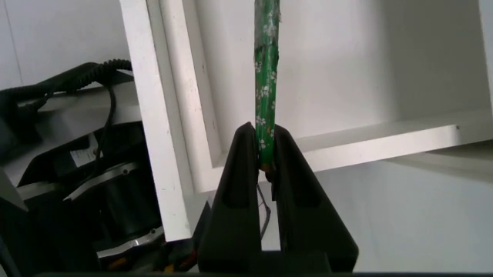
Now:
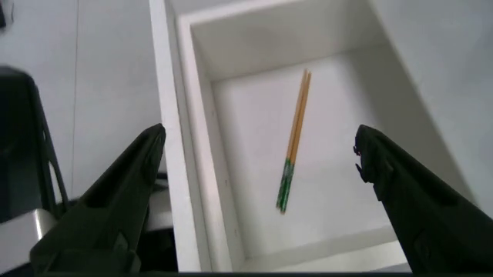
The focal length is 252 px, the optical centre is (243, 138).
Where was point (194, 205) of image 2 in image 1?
[166, 90]
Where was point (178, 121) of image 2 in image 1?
out of view
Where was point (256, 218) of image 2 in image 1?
[235, 113]
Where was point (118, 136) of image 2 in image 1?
[68, 16]
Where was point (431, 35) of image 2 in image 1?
out of view
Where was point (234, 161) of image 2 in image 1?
[213, 49]
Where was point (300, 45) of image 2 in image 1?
out of view
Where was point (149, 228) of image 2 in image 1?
[120, 121]
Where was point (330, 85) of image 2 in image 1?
out of view
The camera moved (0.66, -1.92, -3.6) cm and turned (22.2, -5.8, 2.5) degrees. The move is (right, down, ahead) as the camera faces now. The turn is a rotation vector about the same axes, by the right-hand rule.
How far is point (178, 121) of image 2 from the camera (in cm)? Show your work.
Same point in image 1: out of view, so can't triangulate
Depth by eye: about 22.8 cm
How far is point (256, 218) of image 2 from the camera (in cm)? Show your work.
Same point in image 1: (235, 113)
Lens distortion: small
With the camera's turn undone = (235, 113) rotated by (-22.2, 5.8, -2.5) degrees = (262, 213)
Disparity in x = 262 - 256 = 6 px, too small to triangulate
Depth by eye: about 36.5 cm
